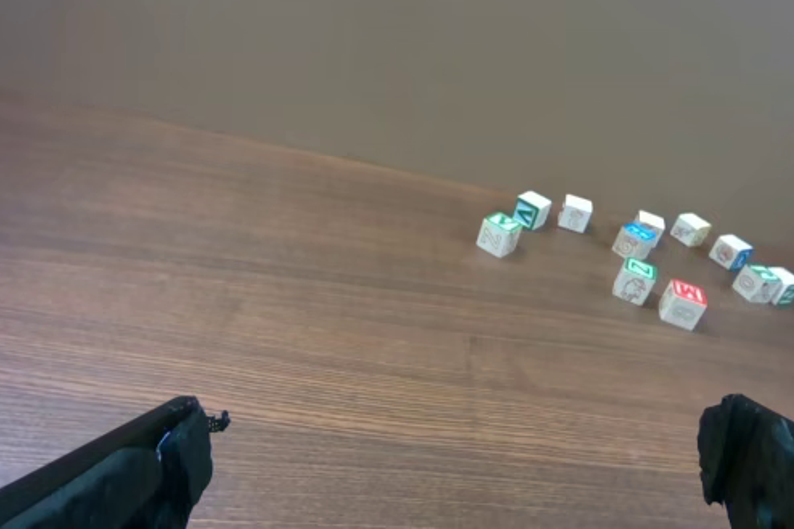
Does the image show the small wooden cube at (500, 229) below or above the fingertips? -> above
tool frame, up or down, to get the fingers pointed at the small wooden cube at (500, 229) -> down
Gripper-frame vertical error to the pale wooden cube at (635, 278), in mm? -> down by 173 mm
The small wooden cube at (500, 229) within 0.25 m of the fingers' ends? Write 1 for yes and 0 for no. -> 0
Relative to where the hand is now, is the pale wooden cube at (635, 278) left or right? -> right
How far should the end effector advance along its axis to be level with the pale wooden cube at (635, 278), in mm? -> 349 mm
